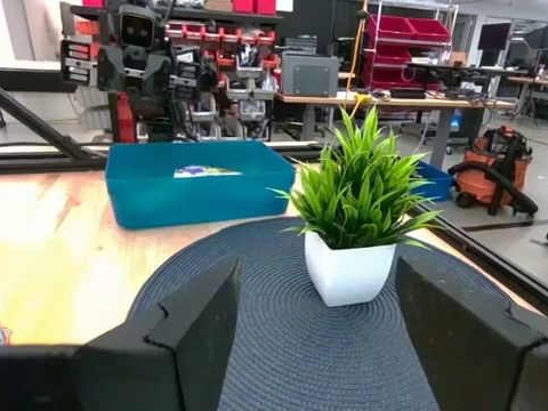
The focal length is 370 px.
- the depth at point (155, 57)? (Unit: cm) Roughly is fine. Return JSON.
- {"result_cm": 51}
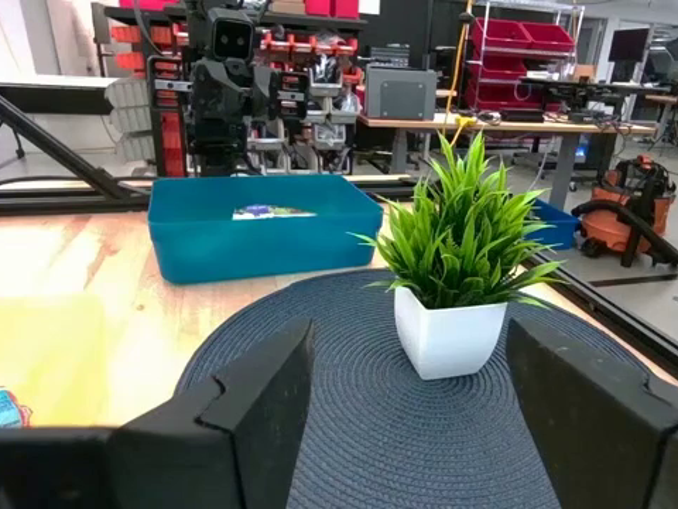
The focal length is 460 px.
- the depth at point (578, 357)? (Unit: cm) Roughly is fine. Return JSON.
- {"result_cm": 8}
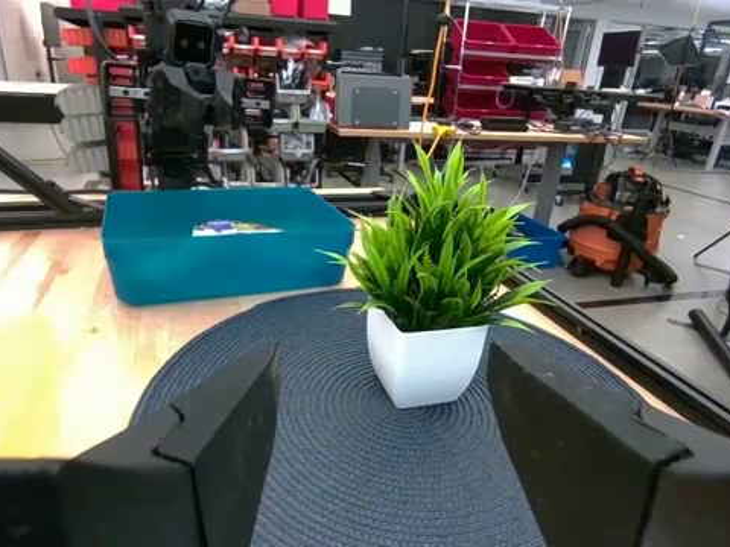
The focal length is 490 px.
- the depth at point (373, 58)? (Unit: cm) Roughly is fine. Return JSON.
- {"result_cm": 347}
